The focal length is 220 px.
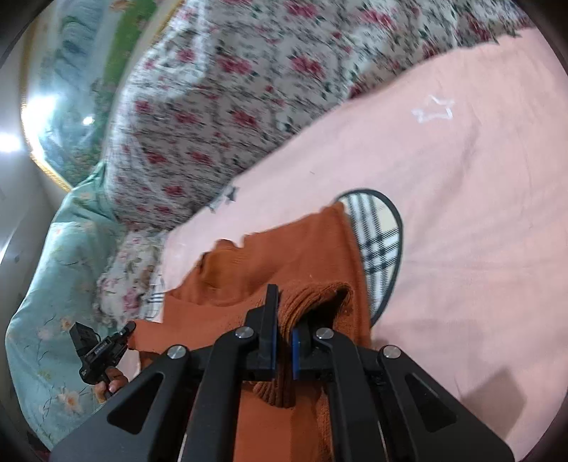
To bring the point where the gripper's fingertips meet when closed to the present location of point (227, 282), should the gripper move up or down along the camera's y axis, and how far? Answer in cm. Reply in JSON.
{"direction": "down", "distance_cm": 3.6}

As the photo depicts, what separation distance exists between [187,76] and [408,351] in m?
0.473

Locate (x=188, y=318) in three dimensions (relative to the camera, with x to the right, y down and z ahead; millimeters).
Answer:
(-172, 155, 352)

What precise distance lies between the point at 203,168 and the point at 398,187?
16.09 inches

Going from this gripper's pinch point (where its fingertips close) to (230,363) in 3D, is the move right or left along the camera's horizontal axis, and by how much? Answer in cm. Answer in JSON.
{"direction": "left", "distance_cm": 1.8}

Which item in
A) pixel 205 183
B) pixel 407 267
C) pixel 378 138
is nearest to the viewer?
pixel 407 267

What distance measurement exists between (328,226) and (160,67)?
442 mm

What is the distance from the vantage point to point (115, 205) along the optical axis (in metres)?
0.645

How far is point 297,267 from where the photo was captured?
8.53 inches

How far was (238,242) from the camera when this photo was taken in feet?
1.160

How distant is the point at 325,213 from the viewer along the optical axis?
0.199 meters

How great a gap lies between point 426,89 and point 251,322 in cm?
30.3

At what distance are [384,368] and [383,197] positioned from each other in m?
0.160

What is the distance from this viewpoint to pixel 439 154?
149 millimetres

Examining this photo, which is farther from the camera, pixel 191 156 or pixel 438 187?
pixel 191 156

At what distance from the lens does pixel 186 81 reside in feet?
0.959

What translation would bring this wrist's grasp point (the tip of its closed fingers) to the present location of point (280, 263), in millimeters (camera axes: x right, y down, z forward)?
(-3, -3, 114)

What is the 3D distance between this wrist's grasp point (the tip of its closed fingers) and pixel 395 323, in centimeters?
8.4

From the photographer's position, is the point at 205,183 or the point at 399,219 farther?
the point at 205,183

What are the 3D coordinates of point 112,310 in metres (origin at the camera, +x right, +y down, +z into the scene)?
(-0.627, 0.281, 0.585)

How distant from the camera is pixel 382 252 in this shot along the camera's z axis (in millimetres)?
166

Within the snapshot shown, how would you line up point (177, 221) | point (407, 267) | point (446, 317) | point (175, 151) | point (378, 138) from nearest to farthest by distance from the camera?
point (446, 317)
point (407, 267)
point (378, 138)
point (175, 151)
point (177, 221)

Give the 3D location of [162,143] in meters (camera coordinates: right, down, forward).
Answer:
(-0.262, -0.197, 0.398)

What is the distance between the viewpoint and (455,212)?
12.3 cm

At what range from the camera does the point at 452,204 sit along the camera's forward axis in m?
0.128

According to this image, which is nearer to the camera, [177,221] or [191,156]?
[191,156]

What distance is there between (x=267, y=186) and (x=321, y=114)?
6.07 inches
